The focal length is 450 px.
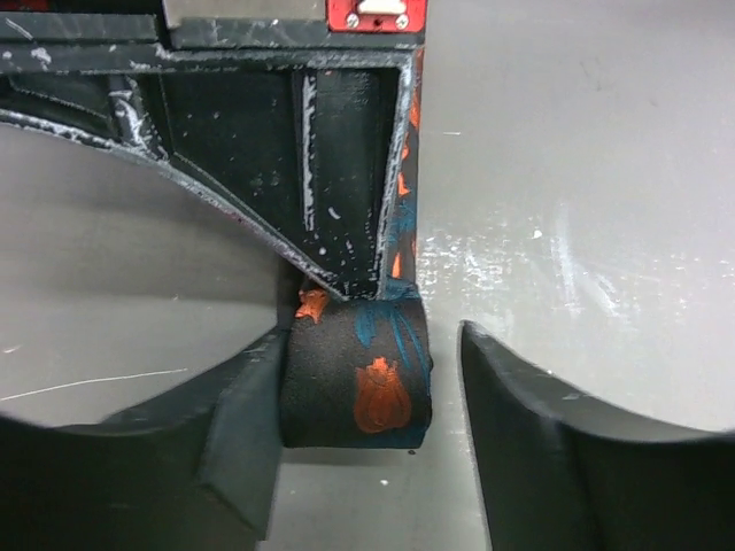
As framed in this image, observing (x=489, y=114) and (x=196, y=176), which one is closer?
(x=196, y=176)

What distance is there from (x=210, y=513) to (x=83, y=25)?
0.295 feet

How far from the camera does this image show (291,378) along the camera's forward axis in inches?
5.06

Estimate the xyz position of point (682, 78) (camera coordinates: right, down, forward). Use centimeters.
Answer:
(14.8, -9.5, 21.3)

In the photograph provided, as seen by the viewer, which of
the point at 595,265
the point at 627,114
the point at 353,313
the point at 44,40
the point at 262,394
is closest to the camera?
the point at 44,40

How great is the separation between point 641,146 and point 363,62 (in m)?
0.163

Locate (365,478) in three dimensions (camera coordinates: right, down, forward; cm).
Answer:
(-0.3, 6.8, 15.1)

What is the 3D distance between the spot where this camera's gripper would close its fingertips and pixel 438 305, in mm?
31

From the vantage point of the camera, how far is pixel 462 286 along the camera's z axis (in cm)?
17.2

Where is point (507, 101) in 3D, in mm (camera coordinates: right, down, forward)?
(58, -76, 195)

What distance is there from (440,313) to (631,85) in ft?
0.479

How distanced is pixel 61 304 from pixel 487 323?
15.0cm

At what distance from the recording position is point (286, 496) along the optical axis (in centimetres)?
14.6

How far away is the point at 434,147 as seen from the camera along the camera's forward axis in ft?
0.605

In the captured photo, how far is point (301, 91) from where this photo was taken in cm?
10.3

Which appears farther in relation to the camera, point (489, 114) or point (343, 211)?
point (489, 114)

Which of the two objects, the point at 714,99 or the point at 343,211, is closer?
the point at 343,211

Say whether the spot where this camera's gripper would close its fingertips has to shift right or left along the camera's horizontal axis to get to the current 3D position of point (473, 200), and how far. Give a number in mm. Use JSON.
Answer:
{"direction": "right", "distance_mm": 40}

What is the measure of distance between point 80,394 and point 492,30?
22.0 cm

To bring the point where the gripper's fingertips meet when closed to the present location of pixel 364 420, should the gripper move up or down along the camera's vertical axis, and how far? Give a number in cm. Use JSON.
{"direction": "down", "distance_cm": 2.3}

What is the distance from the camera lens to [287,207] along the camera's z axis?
0.120 metres

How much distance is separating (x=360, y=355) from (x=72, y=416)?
0.315 ft

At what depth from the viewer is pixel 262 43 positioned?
84 millimetres

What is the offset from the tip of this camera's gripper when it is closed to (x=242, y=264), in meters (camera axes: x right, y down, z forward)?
(-0.048, -0.023, 0.012)

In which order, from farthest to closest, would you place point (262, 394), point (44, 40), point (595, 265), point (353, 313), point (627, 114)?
point (627, 114), point (595, 265), point (353, 313), point (262, 394), point (44, 40)

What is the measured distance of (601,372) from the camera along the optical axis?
172mm

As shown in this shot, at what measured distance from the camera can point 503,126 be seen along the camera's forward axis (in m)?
0.192
